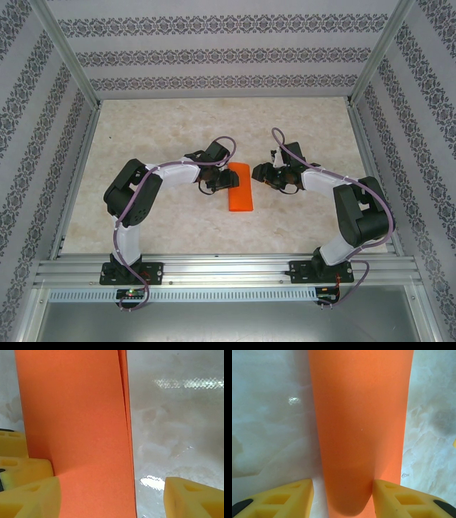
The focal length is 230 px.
* **TCP delta to the sheet at x=74, y=412 (m; use signs: + is right and up and forward):** -0.025, 0.002, 0.063
